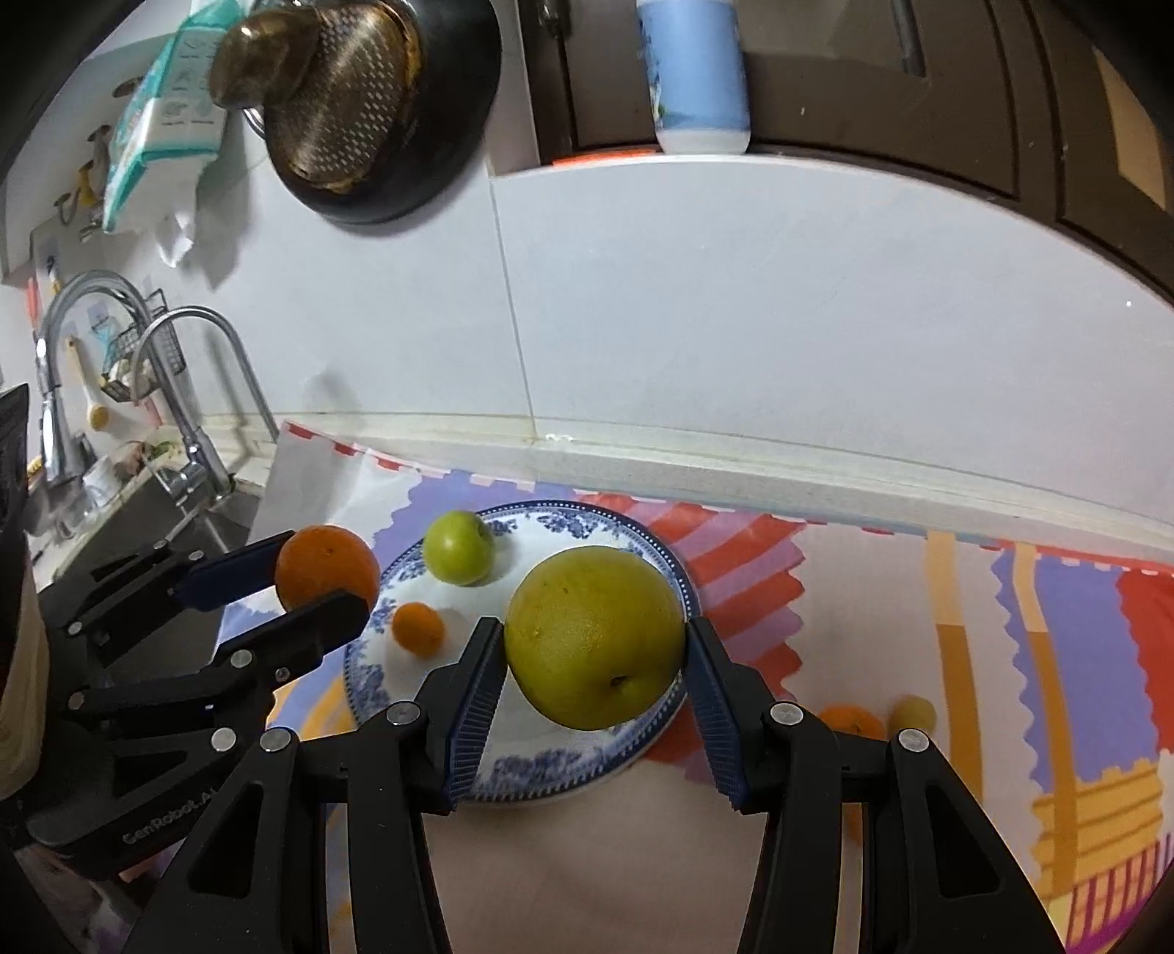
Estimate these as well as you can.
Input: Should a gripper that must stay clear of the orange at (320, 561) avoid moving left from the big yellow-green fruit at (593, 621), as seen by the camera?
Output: Yes.
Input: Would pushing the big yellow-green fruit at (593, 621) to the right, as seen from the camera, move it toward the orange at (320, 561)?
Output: No.
